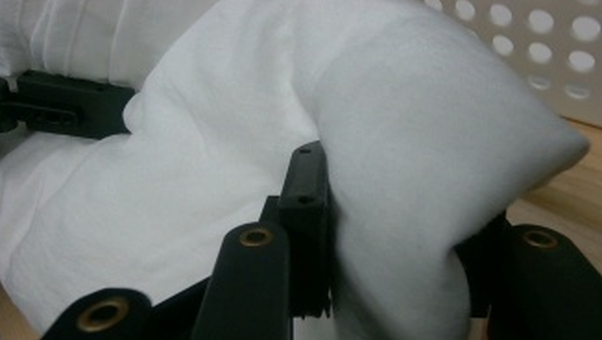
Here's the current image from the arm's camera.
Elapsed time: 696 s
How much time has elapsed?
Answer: The elapsed time is 696 s.
distance from camera to the point near 405,148? Reply in plain English.
Answer: Roughly 7.7 centimetres from the viewpoint.
Find the distance between the spot at pixel 167,248 and the spot at pixel 481,202. Reply in plain English.
Answer: About 8.5 centimetres, straight-line.
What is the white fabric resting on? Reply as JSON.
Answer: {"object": "white fabric", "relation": "on", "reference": "wood-toned surface"}
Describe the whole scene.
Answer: Black gripper fingers in the foreground press around a soft, white, pillow-like fabric item that fills most of the view. Another black mechanical part touches the fabric at the left. Behind it, at the upper right, is a pale panel with round holes, and a wood-toned surface shows below.
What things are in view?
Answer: A white fabric item, black gripper parts, a pale panel with round holes and a wood-toned surface are in view.
